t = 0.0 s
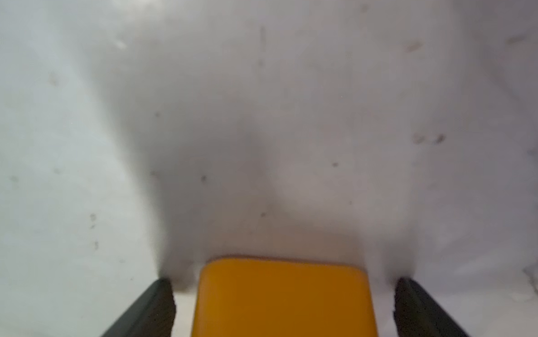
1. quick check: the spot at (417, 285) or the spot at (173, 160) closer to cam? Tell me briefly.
The spot at (173, 160) sits closer.
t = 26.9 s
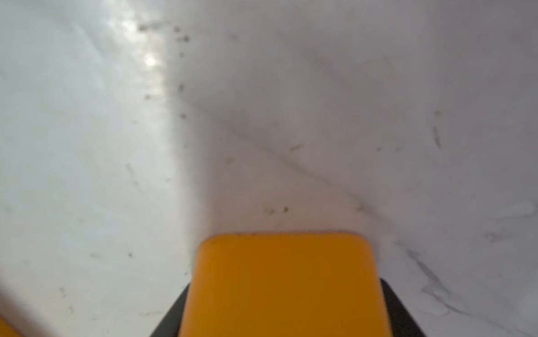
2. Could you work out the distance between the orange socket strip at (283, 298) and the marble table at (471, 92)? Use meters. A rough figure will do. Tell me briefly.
I'd say 0.06 m.
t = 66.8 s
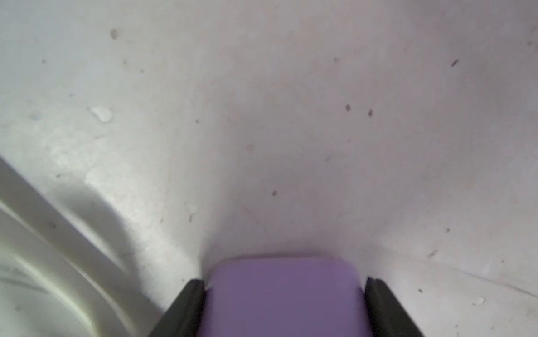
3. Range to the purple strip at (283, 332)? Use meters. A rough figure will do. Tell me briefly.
Maybe 0.08 m.
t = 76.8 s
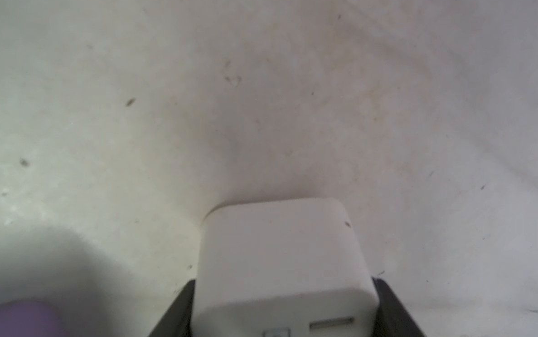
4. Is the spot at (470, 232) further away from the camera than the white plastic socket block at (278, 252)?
yep
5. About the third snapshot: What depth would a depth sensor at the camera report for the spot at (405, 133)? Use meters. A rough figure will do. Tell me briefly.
0.09 m, roughly.
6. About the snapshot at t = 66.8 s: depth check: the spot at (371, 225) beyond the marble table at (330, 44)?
yep
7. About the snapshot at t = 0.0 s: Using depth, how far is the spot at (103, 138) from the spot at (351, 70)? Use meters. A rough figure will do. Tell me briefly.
My estimate is 0.05 m.
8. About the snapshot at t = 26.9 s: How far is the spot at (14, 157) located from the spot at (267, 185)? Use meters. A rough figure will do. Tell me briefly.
roughly 0.05 m
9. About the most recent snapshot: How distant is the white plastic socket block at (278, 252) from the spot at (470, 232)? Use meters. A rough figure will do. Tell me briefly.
Looks like 0.13 m.
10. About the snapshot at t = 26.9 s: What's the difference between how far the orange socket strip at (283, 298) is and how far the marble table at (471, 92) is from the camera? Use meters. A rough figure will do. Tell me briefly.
The gap is 0.02 m.
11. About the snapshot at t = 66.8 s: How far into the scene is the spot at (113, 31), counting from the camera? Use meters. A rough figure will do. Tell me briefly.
Roughly 0.07 m from the viewpoint.
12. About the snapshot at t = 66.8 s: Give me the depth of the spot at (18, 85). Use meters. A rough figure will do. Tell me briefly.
About 0.07 m from the camera.
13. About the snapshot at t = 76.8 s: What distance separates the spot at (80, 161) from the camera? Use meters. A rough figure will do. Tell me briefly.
The spot at (80, 161) sits about 0.08 m away.
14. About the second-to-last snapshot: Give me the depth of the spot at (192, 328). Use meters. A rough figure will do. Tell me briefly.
Around 0.09 m.
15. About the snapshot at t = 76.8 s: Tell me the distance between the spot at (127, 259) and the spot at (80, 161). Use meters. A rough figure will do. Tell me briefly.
Roughly 0.03 m.
